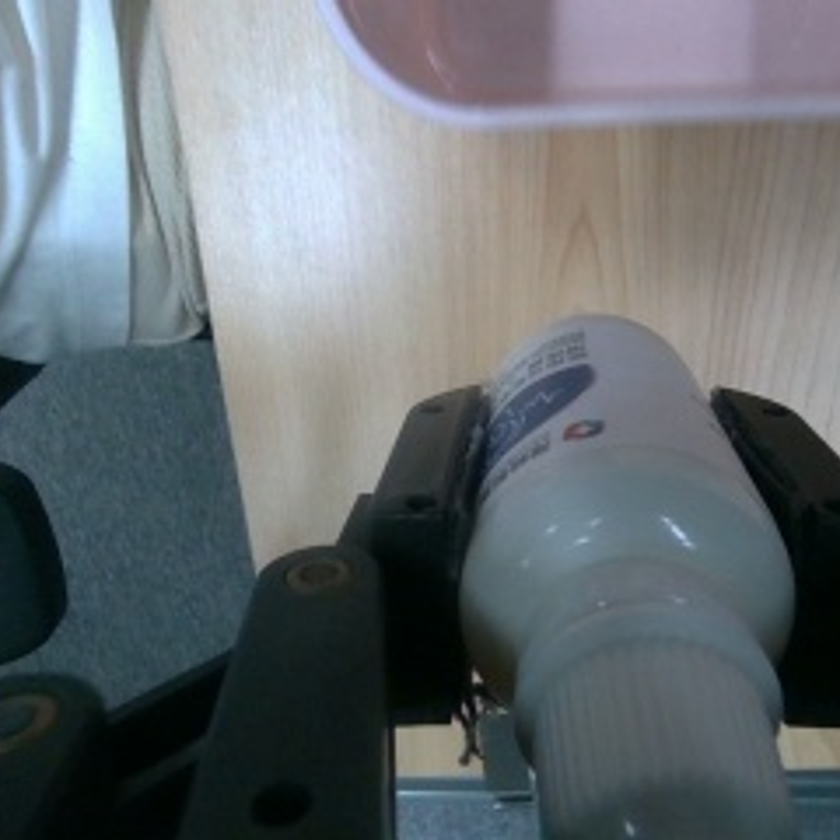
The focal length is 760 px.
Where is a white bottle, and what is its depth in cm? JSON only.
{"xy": [628, 586], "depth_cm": 6.5}
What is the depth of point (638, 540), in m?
0.070
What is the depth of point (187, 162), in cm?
24.0
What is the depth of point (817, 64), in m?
0.230
